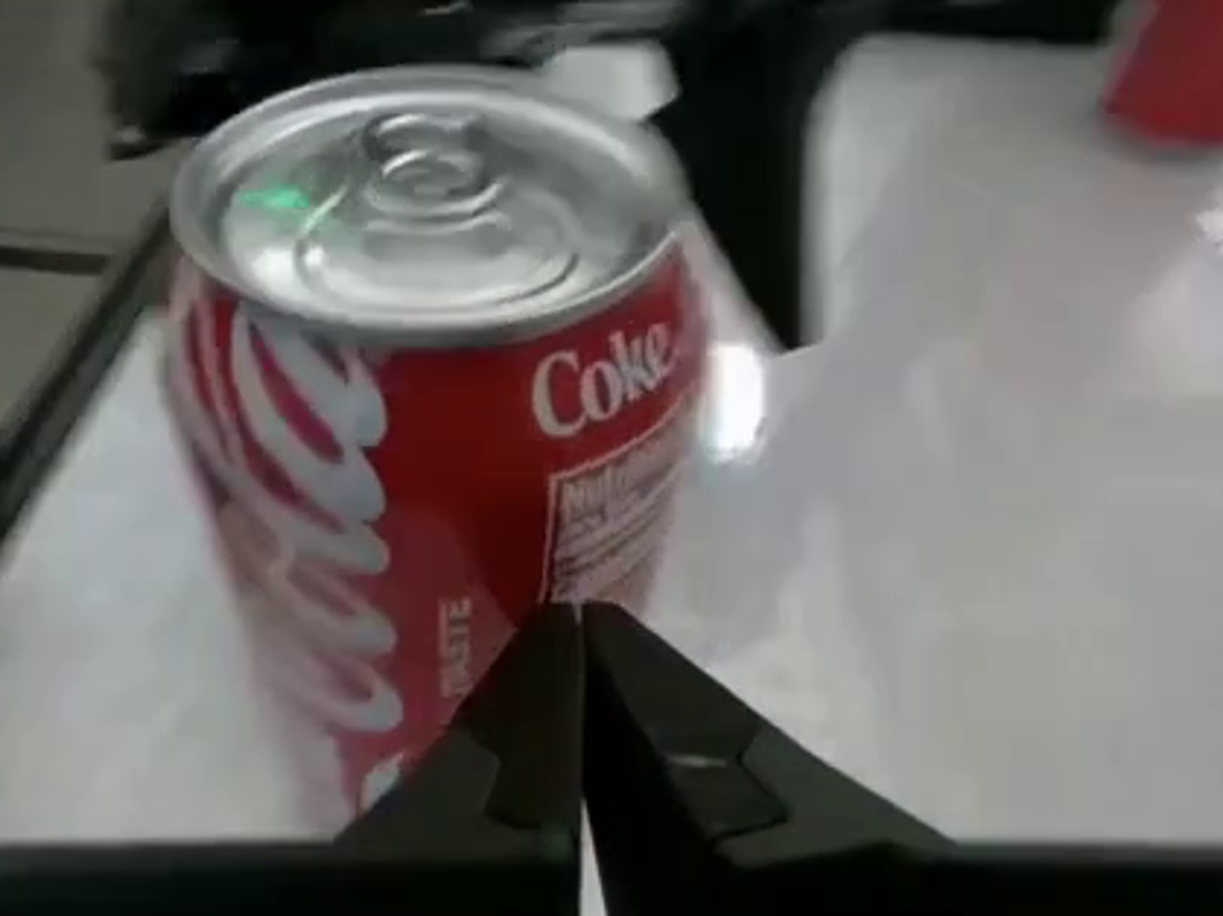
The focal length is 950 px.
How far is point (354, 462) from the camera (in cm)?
9.7
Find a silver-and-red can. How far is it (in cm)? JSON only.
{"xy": [433, 363], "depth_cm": 9.2}
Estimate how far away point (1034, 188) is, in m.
0.349
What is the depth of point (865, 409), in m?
0.262
